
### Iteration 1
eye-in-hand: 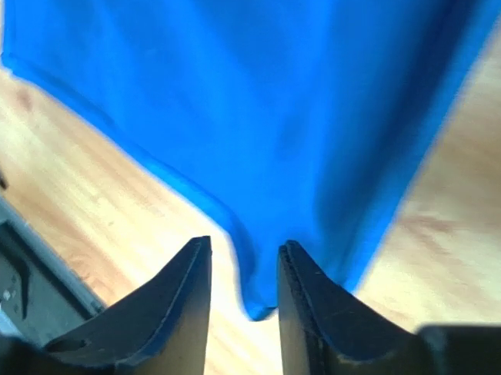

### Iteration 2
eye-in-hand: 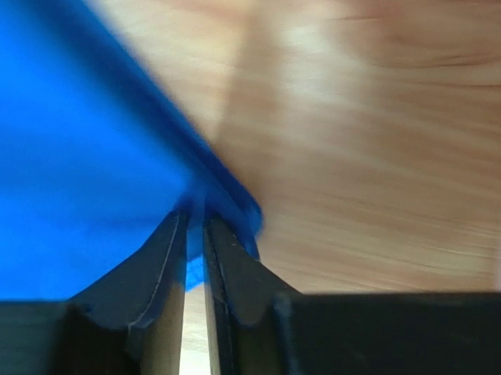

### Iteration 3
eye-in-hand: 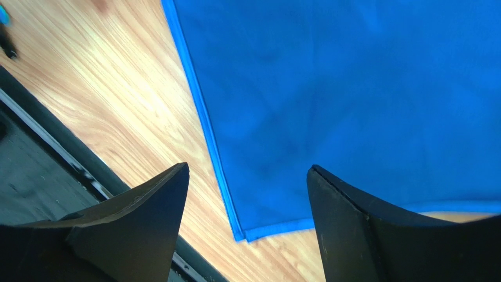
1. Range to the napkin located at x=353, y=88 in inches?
The depth is 8.0 inches.
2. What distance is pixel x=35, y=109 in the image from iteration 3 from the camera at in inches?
Somewhere near 9.8 inches.
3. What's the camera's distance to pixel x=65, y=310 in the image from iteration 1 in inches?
Roughly 15.7 inches.
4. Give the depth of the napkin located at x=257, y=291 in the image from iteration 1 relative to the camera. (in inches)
Approximately 9.1 inches.
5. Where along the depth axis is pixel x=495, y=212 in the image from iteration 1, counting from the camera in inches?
5.9 inches.
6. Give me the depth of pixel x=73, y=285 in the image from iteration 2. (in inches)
It's about 6.4 inches away.
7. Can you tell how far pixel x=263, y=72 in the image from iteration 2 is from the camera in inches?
The depth is 5.3 inches.
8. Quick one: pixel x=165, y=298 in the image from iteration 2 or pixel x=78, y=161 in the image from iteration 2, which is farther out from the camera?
Pixel x=78, y=161 in the image from iteration 2 is further.
